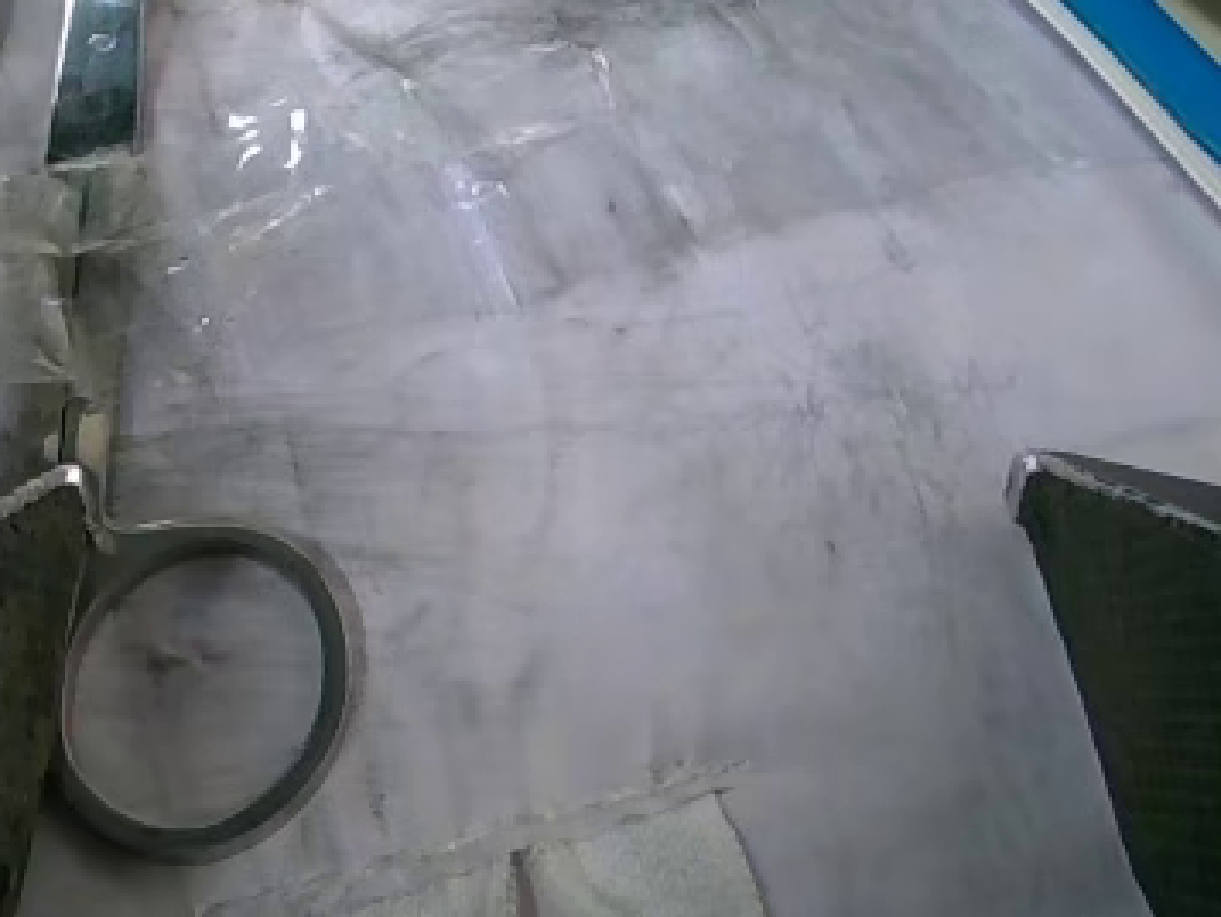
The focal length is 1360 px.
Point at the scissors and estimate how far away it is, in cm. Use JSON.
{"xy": [104, 1], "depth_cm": 14.5}
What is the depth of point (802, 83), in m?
0.131
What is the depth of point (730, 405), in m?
0.110
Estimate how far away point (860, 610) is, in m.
0.099
